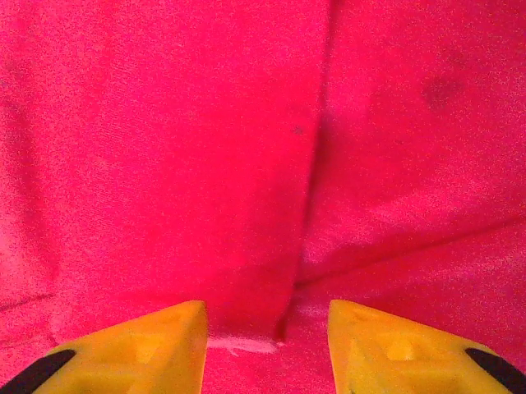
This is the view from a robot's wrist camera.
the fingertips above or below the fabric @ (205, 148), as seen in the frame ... below
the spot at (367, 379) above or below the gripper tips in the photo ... below
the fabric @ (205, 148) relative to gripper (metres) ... left by 0.02, up by 0.04 and forward by 0.03
